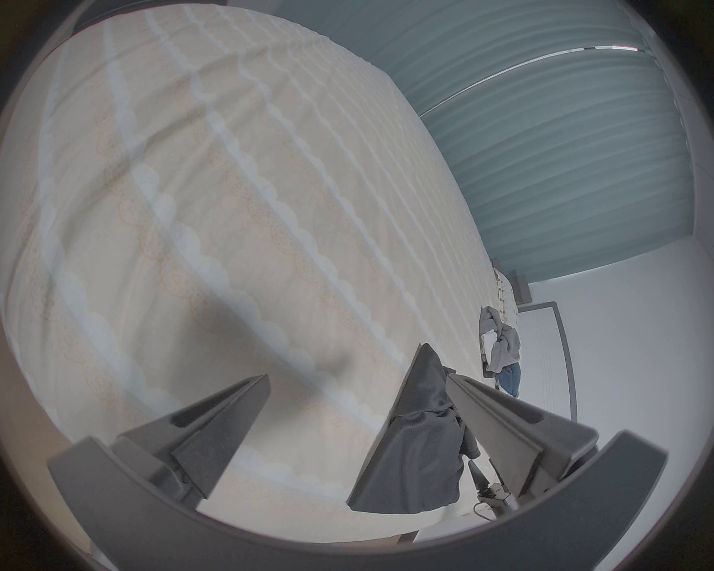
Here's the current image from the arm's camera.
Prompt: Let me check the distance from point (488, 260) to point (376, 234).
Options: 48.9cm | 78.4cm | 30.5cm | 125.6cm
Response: 125.6cm

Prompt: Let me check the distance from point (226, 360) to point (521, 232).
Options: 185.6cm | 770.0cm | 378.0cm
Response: 185.6cm

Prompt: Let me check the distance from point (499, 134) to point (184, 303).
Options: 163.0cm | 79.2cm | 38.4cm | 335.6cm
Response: 163.0cm

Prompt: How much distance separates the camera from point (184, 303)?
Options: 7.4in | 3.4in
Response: 3.4in

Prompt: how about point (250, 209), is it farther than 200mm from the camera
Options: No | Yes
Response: No

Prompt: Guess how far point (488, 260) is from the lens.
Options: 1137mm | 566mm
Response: 1137mm

